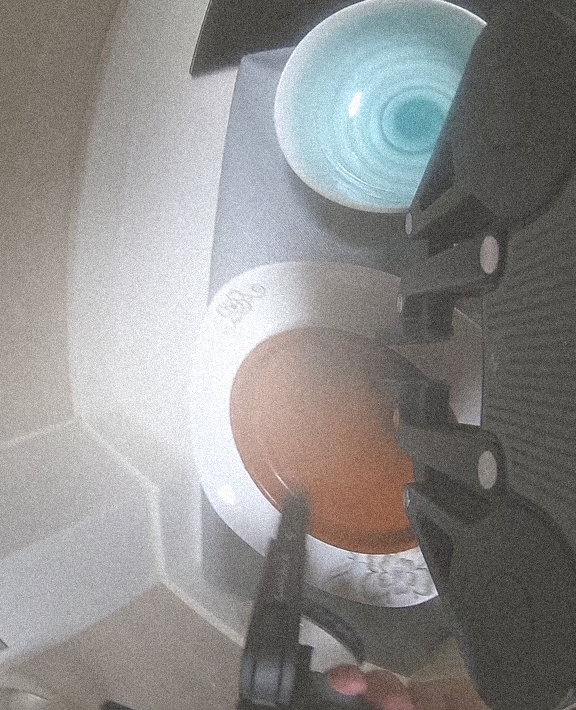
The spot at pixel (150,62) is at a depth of 25.8 cm.
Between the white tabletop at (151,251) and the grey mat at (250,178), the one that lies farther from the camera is the white tabletop.
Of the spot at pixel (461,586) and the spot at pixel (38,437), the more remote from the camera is the spot at pixel (38,437).
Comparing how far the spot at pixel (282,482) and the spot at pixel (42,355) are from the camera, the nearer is the spot at pixel (282,482).
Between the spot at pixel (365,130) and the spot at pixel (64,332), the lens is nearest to the spot at pixel (365,130).
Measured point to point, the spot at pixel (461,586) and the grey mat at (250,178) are 23.7 cm apart.
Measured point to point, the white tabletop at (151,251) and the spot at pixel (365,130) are 21.2 cm apart.
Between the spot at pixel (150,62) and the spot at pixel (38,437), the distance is 39.4 cm.
